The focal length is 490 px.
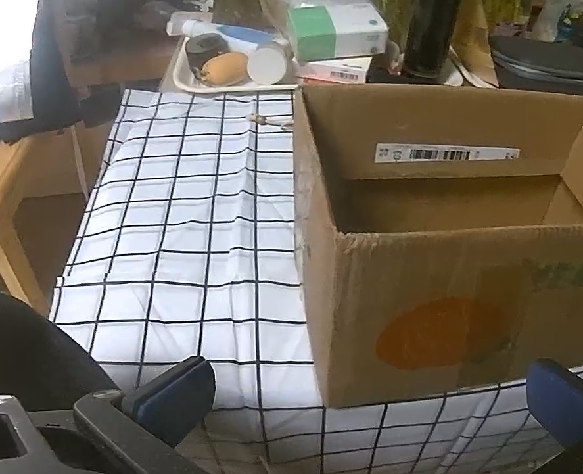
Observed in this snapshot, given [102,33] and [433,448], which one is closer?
[433,448]

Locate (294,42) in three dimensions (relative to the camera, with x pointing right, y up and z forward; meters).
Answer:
(-0.002, 0.273, 0.649)

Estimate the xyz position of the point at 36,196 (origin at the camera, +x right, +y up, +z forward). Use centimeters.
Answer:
(-70.1, 11.2, 119.6)

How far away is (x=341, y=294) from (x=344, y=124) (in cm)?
16.0

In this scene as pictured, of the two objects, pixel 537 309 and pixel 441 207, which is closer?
pixel 537 309

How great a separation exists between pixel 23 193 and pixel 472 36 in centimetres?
71.5

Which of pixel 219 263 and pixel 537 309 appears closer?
pixel 537 309

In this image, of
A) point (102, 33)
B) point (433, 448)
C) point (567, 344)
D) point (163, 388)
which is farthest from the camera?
point (102, 33)

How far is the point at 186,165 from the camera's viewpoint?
546mm

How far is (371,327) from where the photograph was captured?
0.27 m

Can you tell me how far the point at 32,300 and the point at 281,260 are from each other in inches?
18.72

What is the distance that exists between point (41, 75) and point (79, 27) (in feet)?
1.36

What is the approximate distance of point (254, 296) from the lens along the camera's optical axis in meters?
0.41

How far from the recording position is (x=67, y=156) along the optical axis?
1.12 metres

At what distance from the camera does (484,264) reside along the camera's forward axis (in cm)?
24.1

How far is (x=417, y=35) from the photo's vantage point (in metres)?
0.65

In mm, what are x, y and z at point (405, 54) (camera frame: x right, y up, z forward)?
(164, 276, 683)

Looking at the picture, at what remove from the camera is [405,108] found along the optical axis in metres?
0.35

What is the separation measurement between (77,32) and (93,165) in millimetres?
312

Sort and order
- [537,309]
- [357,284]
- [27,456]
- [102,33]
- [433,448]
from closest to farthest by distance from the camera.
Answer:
[27,456], [357,284], [537,309], [433,448], [102,33]

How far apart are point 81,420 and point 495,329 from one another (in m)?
0.26

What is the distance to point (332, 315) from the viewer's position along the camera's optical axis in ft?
0.85

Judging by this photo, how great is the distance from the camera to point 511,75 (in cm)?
63.7
